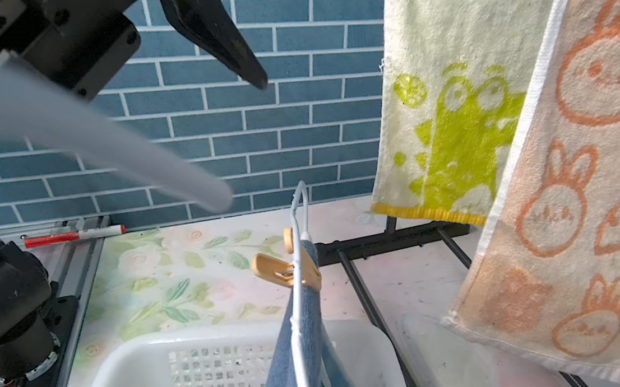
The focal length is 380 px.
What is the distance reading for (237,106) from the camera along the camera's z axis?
68.8 cm

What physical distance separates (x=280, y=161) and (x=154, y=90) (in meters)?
0.249

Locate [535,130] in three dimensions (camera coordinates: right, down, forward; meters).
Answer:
(0.129, -0.033, 0.217)

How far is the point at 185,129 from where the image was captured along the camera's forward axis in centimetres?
67.7

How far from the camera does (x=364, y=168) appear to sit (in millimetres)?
817

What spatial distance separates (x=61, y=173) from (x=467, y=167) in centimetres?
64.5

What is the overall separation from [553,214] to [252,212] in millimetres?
623

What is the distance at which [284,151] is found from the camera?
2.463ft

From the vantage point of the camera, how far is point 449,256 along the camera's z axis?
0.620 metres

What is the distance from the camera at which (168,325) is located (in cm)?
50.3

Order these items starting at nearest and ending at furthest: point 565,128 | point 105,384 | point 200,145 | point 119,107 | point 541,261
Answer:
point 565,128, point 541,261, point 105,384, point 119,107, point 200,145

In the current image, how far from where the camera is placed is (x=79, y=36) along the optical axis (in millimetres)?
168

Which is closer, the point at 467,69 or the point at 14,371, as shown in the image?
the point at 467,69

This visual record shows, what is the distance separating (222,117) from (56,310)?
1.240 ft

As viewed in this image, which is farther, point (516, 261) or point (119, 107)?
point (119, 107)

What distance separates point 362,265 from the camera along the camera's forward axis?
1.974ft

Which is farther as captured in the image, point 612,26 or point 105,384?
point 105,384

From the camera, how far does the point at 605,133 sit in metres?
0.211

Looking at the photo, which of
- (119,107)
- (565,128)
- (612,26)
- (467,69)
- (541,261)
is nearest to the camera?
(612,26)

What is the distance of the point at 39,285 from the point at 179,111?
1.147 ft

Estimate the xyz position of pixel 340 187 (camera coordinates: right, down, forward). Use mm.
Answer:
(69, -7, 822)

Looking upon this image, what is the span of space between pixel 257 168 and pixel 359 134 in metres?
0.215

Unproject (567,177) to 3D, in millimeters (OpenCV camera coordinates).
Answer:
(154, -8, 223)
